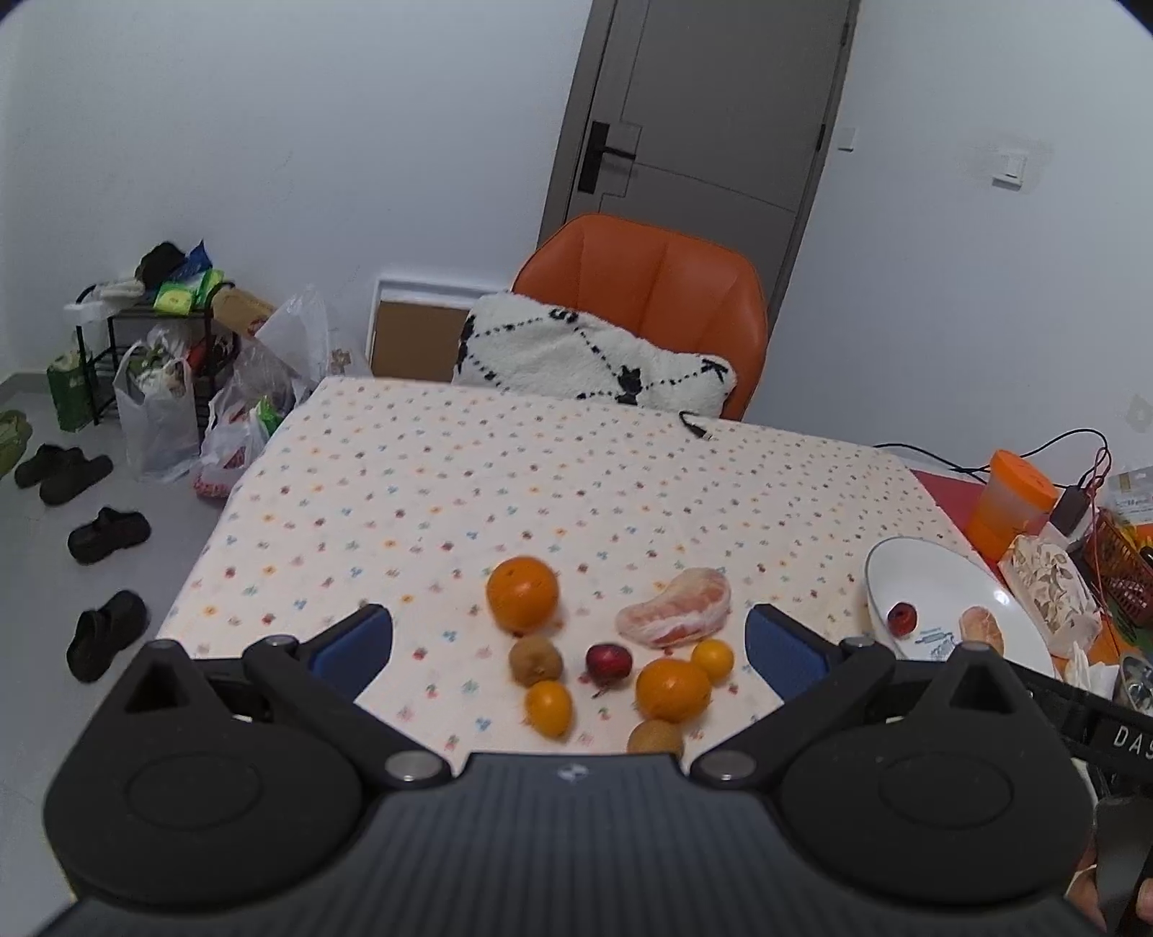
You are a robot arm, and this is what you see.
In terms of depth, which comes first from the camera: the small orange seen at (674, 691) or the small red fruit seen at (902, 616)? The small orange.
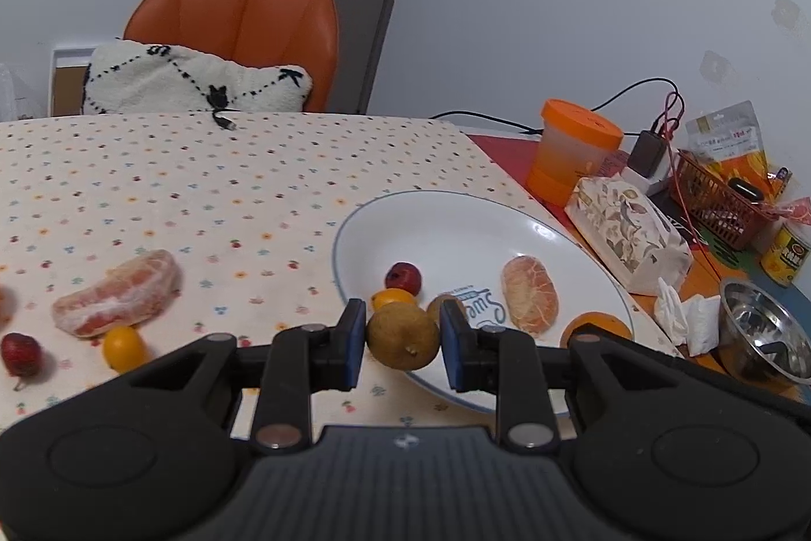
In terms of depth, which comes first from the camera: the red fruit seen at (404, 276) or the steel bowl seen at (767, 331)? The red fruit.
